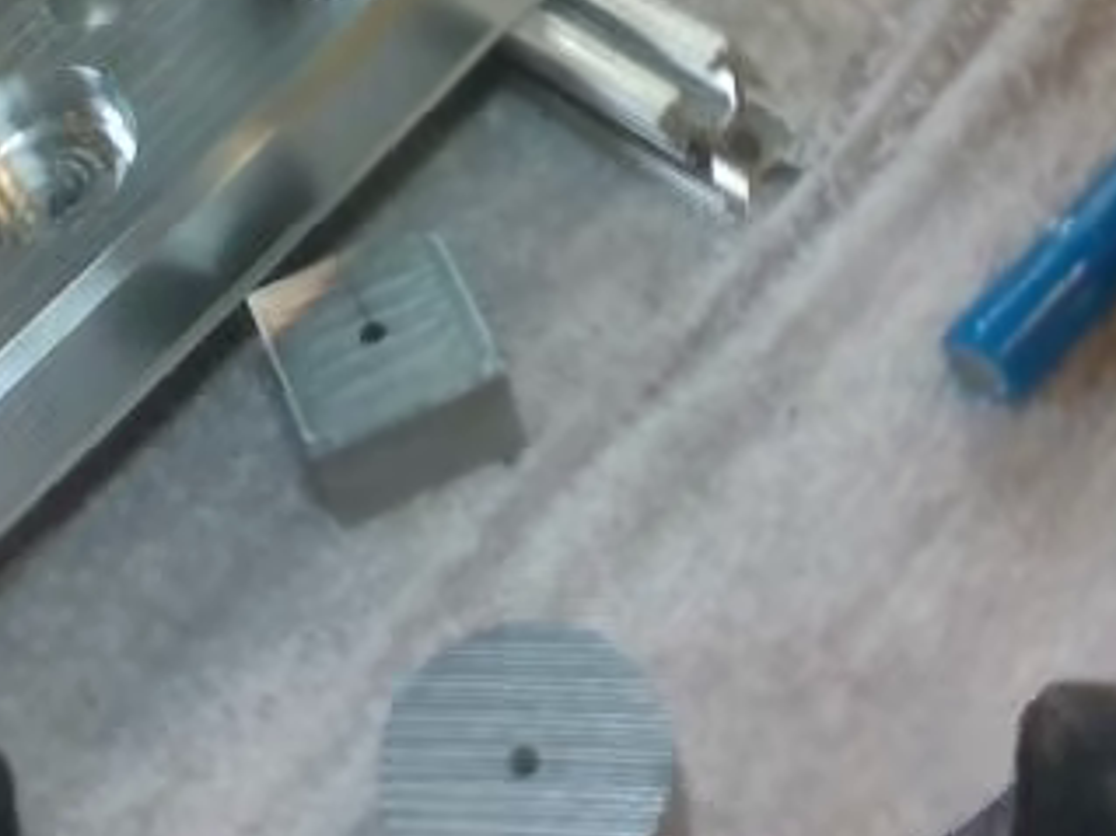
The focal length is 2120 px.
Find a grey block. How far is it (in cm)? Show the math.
Position in the image: (379, 344)
Endpoints: (339, 258), (432, 488)
Size in pixels = sqrt((432 - 339)^2 + (488 - 258)^2) = 248 px
Actual size: about 4.7 cm
Depth = focal length * actual size / size in pixels = 2120 * 4.7 / 248 = 40.2 cm
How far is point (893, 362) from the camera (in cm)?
40.5
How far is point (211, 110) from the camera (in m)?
0.400
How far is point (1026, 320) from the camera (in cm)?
38.8
